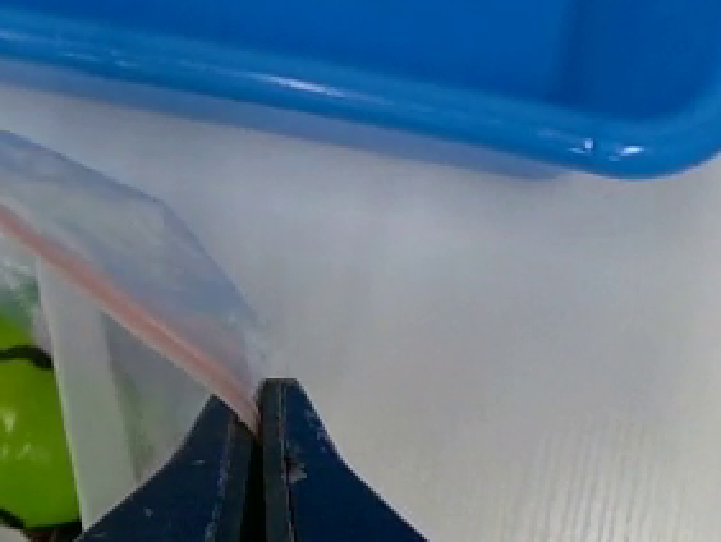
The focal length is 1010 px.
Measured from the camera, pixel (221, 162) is 17 inches away.
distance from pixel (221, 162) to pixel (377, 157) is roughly 3 inches
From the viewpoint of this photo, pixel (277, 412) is 5 inches away.
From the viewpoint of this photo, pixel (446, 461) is 16 inches away.
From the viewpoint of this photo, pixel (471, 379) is 16 inches away.
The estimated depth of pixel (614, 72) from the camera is 15 inches.
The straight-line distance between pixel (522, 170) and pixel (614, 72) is 2 inches.
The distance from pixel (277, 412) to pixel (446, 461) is 11 inches.
